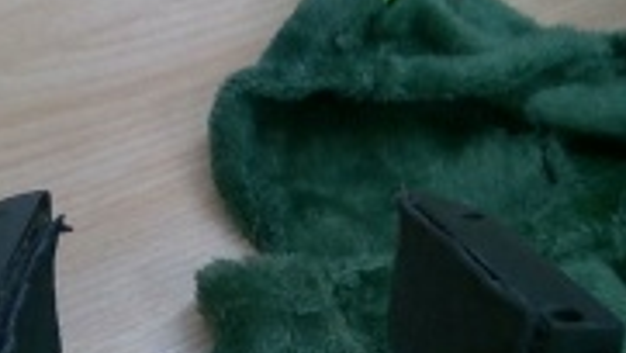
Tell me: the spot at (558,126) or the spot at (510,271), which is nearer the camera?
The spot at (510,271)
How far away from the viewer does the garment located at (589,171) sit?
Around 19.7 cm
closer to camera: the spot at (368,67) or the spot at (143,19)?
The spot at (368,67)
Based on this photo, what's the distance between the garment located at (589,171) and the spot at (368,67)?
Around 6.2 cm
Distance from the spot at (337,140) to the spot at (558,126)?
Around 5.4 cm
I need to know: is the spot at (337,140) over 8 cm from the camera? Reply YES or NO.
YES
